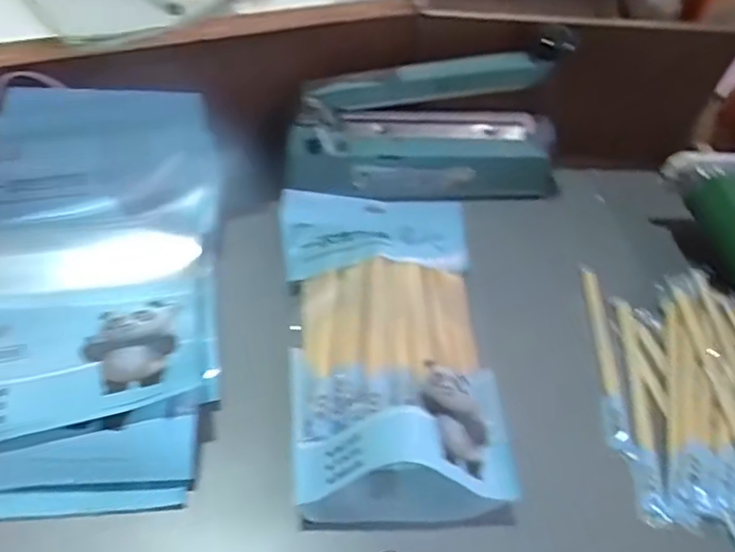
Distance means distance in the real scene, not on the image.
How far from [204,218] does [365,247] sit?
0.16 meters

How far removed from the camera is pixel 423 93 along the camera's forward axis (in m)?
0.60

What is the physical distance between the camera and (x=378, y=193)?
2.112ft

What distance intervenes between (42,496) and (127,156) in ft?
1.06

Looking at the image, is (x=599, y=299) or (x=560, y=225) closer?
(x=599, y=299)

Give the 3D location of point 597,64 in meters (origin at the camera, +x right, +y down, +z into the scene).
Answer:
(0.359, -0.331, 0.937)

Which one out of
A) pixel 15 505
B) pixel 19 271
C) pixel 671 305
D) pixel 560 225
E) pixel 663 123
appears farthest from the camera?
pixel 663 123

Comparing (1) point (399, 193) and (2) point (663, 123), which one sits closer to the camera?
(1) point (399, 193)

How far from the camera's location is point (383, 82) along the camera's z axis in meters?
0.60

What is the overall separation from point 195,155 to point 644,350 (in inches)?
18.56

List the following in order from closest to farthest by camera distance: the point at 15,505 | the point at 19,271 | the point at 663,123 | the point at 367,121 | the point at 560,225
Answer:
the point at 15,505
the point at 19,271
the point at 367,121
the point at 560,225
the point at 663,123

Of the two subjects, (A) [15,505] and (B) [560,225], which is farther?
(B) [560,225]

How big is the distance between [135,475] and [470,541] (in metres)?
0.33

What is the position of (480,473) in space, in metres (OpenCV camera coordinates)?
(0.082, 0.142, 0.431)

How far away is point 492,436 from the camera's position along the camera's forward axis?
0.46 meters

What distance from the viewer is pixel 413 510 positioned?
443 millimetres

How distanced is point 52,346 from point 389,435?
0.27m

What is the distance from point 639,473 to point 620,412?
2.16 inches

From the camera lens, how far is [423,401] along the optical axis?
0.44 metres

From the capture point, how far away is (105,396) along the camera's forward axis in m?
0.43

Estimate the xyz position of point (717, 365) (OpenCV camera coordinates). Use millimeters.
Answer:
(306, 78, 527)

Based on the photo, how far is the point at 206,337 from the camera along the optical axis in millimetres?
497

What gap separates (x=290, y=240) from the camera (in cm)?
59.5
